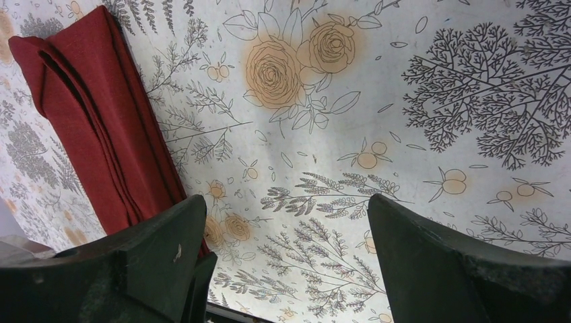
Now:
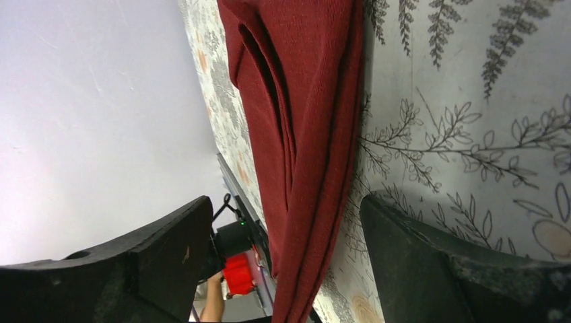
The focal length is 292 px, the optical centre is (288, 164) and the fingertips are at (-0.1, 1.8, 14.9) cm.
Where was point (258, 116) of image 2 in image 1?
[71, 127]
